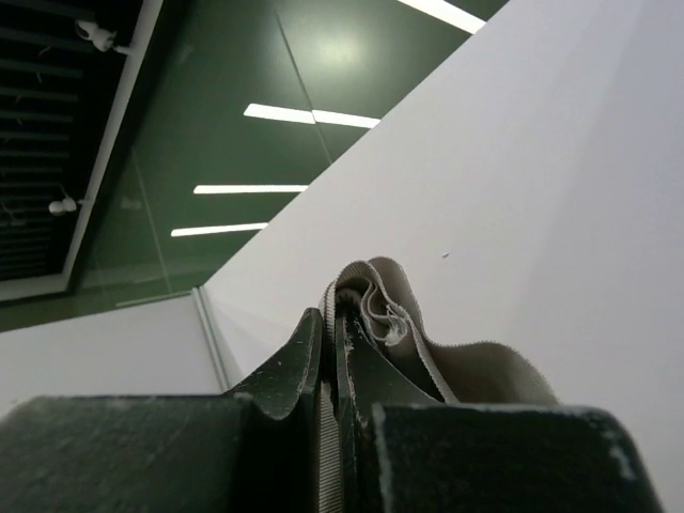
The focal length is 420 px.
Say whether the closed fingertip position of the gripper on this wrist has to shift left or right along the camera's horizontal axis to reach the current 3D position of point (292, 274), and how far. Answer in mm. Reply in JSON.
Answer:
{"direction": "left", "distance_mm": 101}

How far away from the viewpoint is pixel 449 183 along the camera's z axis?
570mm

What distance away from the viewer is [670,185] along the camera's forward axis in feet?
1.279

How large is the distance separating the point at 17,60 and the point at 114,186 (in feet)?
2.892

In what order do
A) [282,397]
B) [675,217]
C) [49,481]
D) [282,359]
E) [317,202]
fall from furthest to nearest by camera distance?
[317,202], [675,217], [282,359], [282,397], [49,481]

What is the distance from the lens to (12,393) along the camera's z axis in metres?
0.898

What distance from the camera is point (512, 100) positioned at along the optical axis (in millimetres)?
490

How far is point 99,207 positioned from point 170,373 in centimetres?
193.4

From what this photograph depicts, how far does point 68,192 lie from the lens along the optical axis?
7.883 ft

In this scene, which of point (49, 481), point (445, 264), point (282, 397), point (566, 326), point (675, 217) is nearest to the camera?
point (49, 481)

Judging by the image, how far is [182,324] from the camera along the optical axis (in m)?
1.176

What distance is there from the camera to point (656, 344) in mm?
412

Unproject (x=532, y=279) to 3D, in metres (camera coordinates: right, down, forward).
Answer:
(0.229, 0.023, 0.500)

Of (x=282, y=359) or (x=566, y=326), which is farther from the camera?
(x=566, y=326)

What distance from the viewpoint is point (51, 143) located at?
200.3 cm

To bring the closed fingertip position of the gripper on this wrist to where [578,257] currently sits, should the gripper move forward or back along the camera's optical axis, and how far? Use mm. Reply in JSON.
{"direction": "forward", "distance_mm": 309}

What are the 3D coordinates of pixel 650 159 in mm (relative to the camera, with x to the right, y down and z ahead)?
(298, -97, 399)

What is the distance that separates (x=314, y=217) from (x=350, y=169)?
5.16 inches

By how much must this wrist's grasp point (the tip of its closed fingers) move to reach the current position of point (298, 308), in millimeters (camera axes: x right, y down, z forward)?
(-87, 81, 729)

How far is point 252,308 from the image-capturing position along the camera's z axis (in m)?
1.033

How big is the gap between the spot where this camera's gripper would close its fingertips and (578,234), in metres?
0.407

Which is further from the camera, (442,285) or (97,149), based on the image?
(97,149)

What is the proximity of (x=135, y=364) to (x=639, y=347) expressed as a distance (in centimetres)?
106.7

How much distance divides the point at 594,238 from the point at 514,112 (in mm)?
172

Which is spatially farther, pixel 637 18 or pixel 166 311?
pixel 166 311

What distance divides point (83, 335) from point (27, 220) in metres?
1.943

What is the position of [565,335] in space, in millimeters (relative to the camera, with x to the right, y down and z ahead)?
(257, 86, 478)
